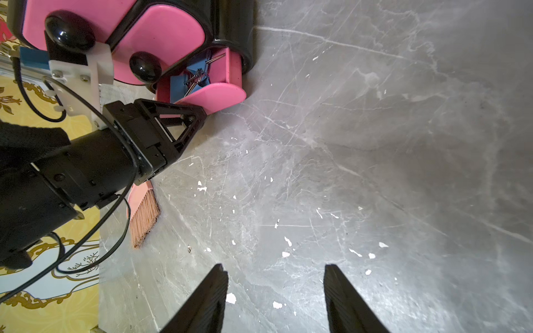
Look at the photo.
**How far ahead of the fingertips, along the approach axis, is the small broom? Report lengths in centimeters.**
26.3 cm

**Give the horizontal offset in the image from the fingertips to the small broom. Report lengths in centimeters.**
left: 28.0 cm

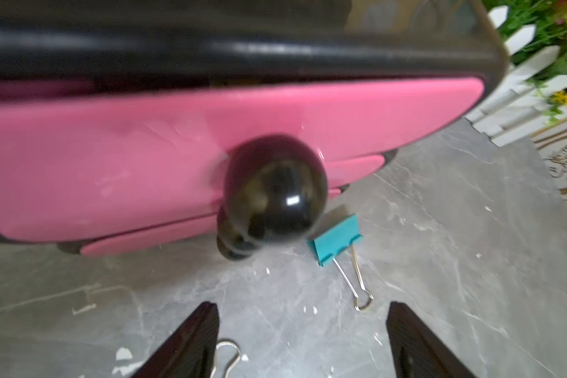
**Give the horizontal offset in the image from the fingertips to the black knob. Report lengths in centimeters.**
left: 0.5 cm

